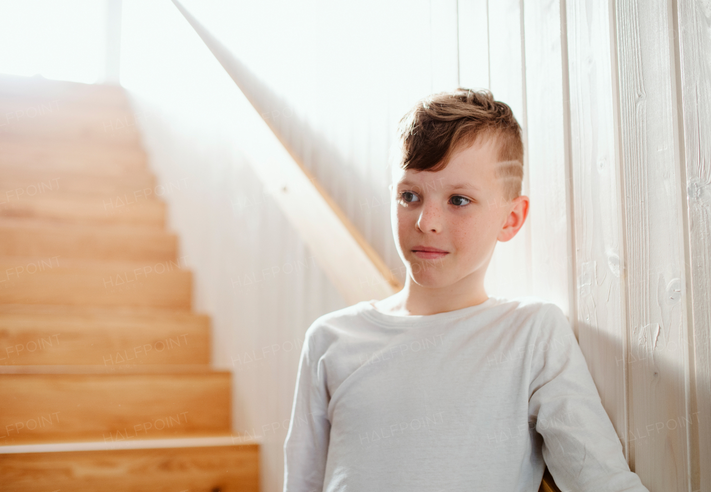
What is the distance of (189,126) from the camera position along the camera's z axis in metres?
2.33

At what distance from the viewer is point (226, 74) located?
72.1 inches

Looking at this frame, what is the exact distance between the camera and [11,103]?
3.10 metres

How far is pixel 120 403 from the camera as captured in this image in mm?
1511

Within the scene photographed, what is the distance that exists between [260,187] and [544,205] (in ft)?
2.94

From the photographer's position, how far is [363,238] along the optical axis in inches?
50.7

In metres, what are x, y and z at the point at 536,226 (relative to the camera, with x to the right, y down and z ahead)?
(0.26, -0.03, 0.85)

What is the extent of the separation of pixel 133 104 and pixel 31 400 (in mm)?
2533

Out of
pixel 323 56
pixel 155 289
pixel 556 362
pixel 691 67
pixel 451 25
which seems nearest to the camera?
pixel 691 67

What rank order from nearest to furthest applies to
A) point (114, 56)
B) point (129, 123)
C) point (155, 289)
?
point (155, 289) < point (129, 123) < point (114, 56)

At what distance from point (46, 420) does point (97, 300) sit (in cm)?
54

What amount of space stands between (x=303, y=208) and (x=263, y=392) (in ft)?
1.57

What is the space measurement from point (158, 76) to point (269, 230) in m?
1.86

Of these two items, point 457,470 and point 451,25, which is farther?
point 451,25

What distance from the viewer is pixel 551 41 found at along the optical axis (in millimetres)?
813

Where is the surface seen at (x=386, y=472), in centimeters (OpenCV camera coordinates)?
(4, 29, 77)

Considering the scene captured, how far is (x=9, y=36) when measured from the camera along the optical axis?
402 centimetres

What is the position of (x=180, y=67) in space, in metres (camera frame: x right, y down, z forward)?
(-0.74, -0.76, 2.51)

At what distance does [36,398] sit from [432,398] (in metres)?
1.12

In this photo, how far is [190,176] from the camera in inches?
88.7

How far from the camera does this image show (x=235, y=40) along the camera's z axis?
2270mm

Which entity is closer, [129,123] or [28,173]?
[28,173]

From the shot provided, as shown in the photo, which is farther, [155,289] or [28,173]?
[28,173]
